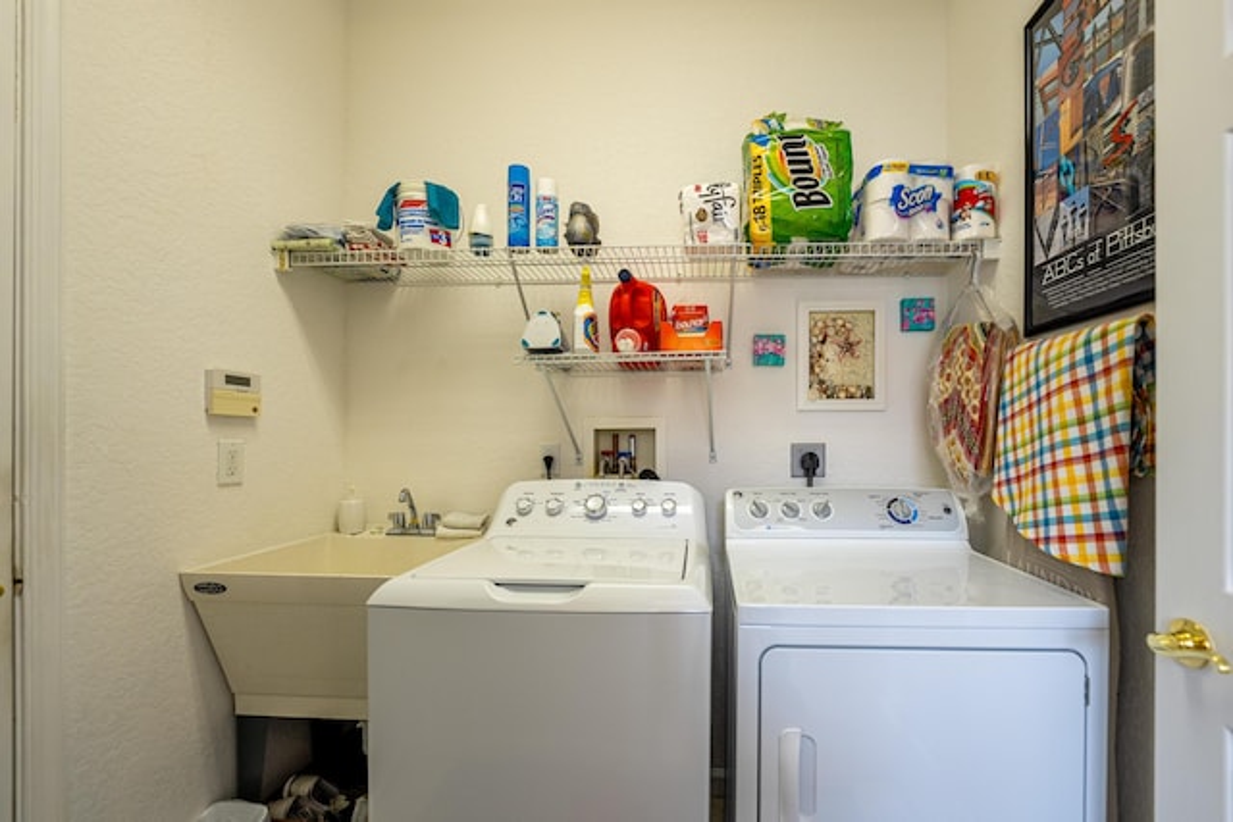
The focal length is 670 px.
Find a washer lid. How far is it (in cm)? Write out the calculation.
Pixel: (557, 576)
Endpoints: (372, 595), (708, 572)
Size in the image = sqrt((708 - 372)**2 + (595 - 572)**2) = 337 px
Real size ~ 67.9 cm
Depth = focal length * real size / size in the image = 670 * 67.9 / 337 = 135.0 cm
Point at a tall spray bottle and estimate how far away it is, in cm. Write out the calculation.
Pixel: (519, 206)
Endpoints: (517, 164), (519, 249)
Size in the image = sqrt((519 - 517)**2 + (249 - 164)**2) = 85 px
Real size ~ 23.5 cm
Depth = focal length * real size / size in the image = 670 * 23.5 / 85 = 185.2 cm
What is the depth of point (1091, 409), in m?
1.339
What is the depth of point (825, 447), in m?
2.107
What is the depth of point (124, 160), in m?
1.475
